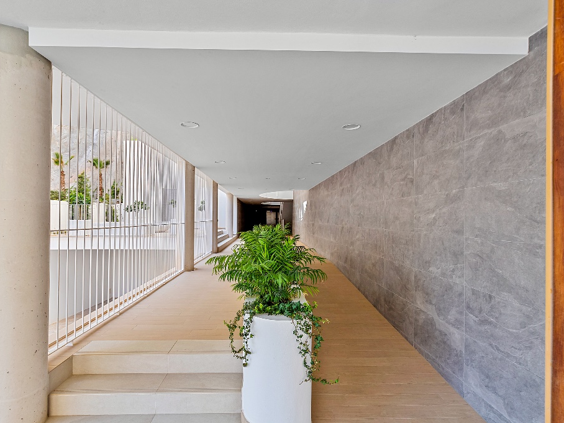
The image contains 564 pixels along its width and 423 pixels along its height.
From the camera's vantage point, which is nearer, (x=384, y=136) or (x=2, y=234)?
(x=2, y=234)

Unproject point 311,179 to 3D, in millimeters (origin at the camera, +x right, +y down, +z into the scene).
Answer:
(815, -889, 9055)

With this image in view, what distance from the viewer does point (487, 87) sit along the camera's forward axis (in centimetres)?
252

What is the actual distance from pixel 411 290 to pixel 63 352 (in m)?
3.55

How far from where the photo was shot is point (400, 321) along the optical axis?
13.0 ft

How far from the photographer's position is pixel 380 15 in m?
1.89

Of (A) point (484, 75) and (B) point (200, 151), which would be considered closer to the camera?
(A) point (484, 75)

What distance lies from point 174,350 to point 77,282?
553 cm

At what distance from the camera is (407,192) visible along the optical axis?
12.6 feet

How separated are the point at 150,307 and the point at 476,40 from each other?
4555 mm

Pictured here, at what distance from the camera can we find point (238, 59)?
2.16 metres

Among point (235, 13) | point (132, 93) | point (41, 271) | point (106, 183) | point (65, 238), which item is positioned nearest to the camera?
point (235, 13)

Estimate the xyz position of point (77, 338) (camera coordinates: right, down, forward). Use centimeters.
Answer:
(-205, 128, 315)

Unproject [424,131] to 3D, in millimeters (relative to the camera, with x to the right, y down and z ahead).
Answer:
(1496, -845, 3455)

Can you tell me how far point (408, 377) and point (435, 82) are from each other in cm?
256

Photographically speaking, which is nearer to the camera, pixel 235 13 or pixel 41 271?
pixel 235 13

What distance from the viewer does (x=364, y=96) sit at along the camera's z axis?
2825 millimetres

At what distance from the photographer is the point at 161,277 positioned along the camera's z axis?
5969 mm

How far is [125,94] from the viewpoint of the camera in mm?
2702

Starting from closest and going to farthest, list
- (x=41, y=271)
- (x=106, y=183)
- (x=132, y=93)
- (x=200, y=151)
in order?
1. (x=41, y=271)
2. (x=132, y=93)
3. (x=106, y=183)
4. (x=200, y=151)

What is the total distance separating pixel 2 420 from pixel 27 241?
1167mm

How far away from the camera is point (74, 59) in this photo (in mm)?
2129

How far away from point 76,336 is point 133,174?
237 cm
